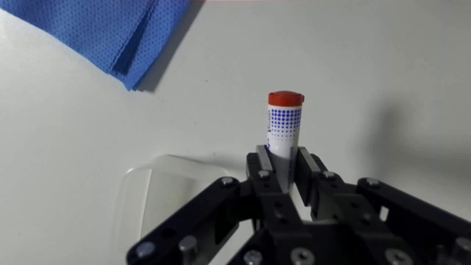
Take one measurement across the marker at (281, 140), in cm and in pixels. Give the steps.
True size ≈ 1.7 cm
Opposite edges: (267, 139), (297, 143)
Size in pixels = √((297 - 267)² + (143 - 139)²) = 30 px
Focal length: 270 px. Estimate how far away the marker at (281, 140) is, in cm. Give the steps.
Distance = focal length · true size / size in pixels = 270 · 1.7 / 30 = 15.3 cm
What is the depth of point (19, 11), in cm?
22.1
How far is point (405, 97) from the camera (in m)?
0.26
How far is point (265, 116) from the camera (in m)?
0.27
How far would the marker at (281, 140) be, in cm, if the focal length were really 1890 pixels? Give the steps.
Distance = focal length · true size / size in pixels = 1890 · 1.7 / 30 = 107.1 cm
